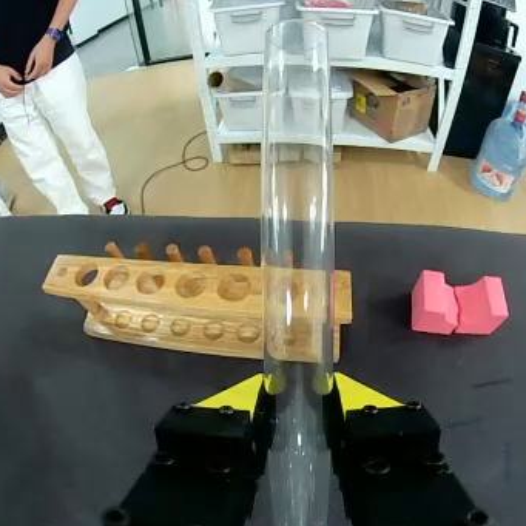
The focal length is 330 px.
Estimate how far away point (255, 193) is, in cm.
151.6
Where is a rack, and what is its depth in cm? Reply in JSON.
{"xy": [449, 77], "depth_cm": 117.1}
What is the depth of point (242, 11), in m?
0.973
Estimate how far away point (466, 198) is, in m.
1.508
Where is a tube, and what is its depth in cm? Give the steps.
Position in the image: (295, 216)
Edge pixels: (264, 294), (332, 294)
Size in pixels = 332 - 264 = 68 px
Actual size ~ 2.0 cm
Distance from the camera = focal length * actual size / size in pixels = 330 * 2.0 / 68 = 9.7 cm
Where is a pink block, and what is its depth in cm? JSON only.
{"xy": [432, 296], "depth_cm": 26.0}
